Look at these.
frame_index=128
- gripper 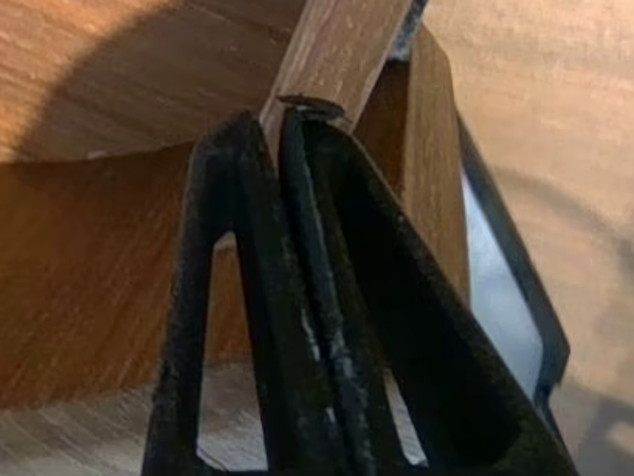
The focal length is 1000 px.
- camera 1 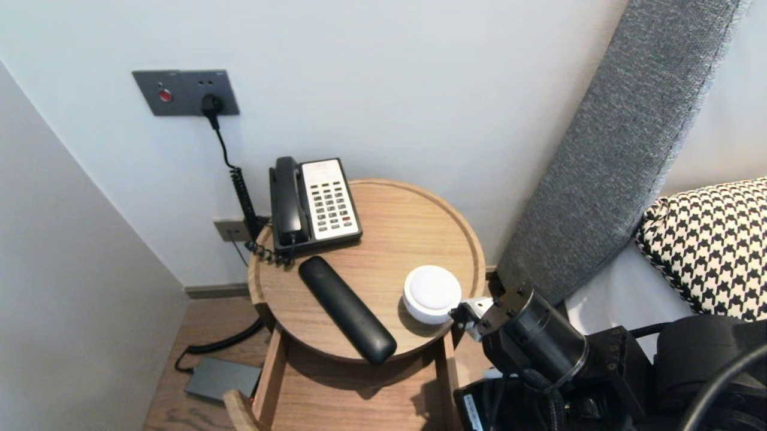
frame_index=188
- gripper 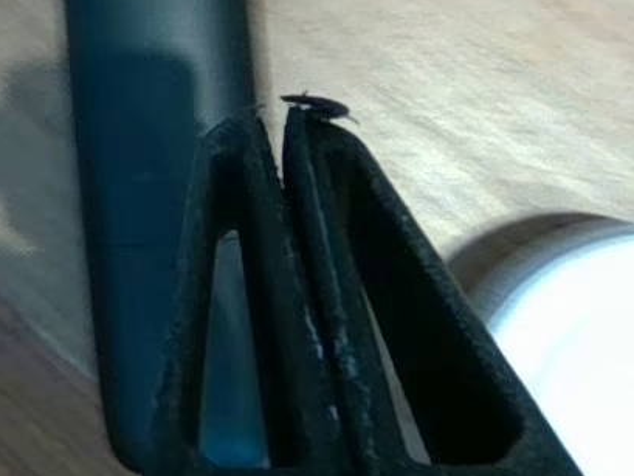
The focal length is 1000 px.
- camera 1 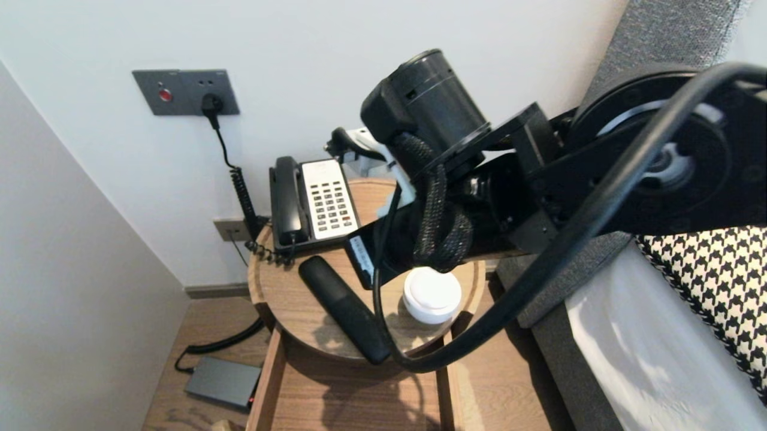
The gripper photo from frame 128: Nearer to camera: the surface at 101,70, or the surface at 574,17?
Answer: surface at 101,70
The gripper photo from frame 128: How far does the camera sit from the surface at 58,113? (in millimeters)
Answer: 213
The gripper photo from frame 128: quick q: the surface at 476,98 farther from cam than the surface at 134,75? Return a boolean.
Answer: True
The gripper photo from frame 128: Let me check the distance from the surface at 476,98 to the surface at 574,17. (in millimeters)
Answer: 79
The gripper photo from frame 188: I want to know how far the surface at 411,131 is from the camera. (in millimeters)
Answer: 259
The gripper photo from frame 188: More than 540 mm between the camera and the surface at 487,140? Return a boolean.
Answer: False
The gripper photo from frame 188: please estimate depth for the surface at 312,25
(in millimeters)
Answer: 252
